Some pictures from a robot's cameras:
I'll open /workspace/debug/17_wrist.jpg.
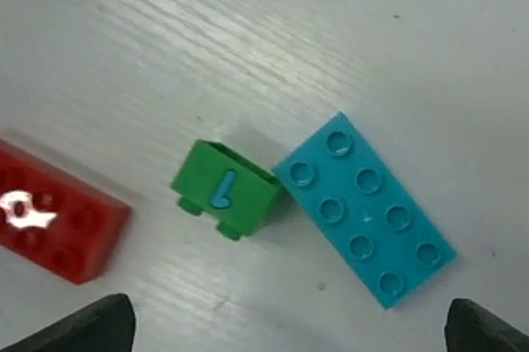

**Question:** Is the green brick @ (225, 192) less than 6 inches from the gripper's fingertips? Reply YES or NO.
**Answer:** YES.

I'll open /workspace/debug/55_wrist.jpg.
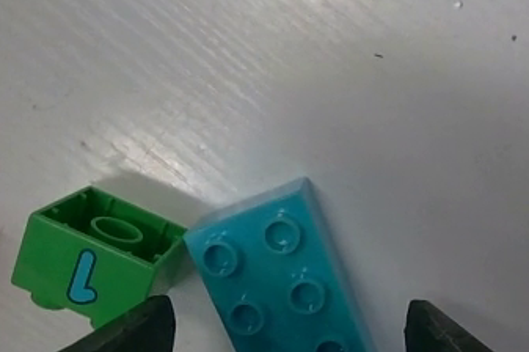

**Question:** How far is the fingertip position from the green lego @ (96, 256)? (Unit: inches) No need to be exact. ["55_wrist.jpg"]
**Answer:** 2 inches away.

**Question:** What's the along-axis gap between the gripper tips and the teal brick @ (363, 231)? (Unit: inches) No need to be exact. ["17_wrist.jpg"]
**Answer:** 2 inches in the pointing direction.

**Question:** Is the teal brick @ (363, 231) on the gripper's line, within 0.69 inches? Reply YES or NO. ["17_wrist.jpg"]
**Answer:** NO.

